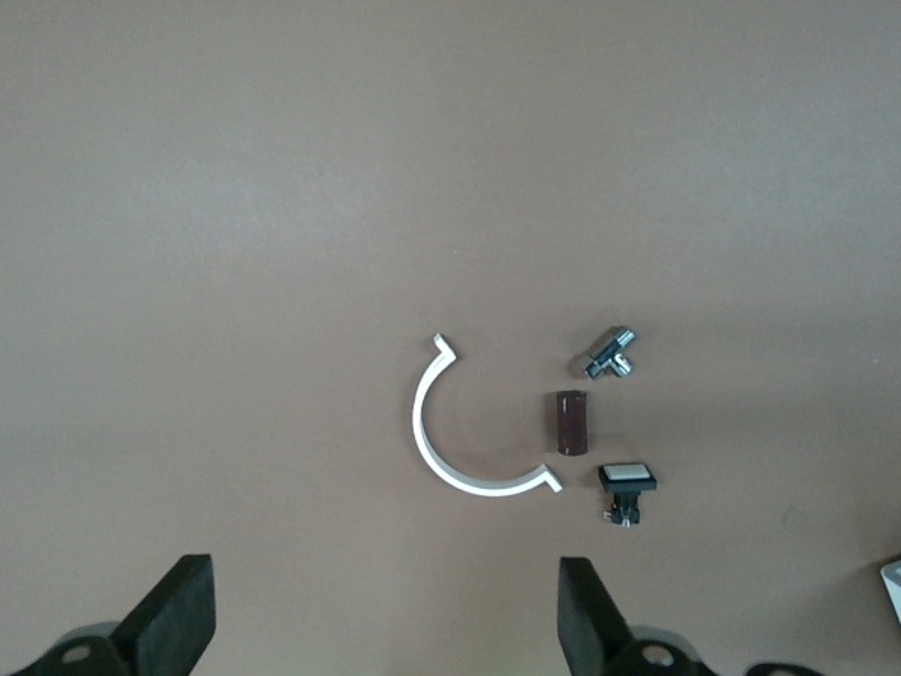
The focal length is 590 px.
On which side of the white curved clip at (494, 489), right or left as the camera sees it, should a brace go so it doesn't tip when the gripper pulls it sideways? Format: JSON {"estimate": "left"}
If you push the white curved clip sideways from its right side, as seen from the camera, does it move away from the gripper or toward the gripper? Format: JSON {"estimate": "toward the gripper"}
